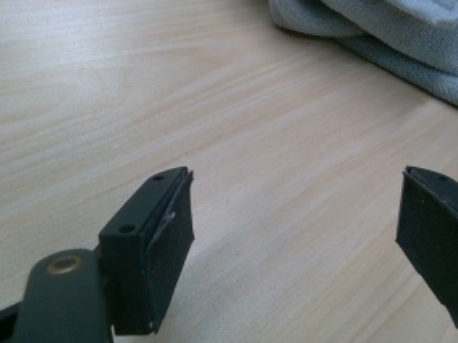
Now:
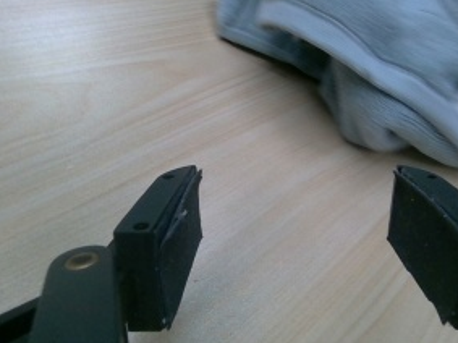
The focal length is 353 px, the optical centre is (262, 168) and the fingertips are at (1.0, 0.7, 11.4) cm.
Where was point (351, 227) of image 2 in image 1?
[379, 213]
